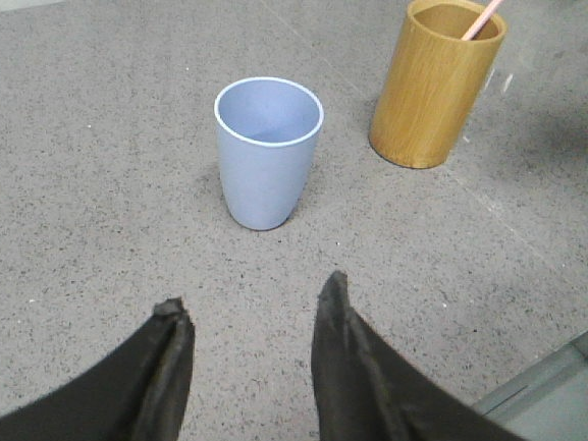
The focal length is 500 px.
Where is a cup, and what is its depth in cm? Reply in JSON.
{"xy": [269, 117], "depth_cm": 40.3}
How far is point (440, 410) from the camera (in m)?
0.075
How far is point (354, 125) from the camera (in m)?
0.525
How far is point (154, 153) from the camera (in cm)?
47.6
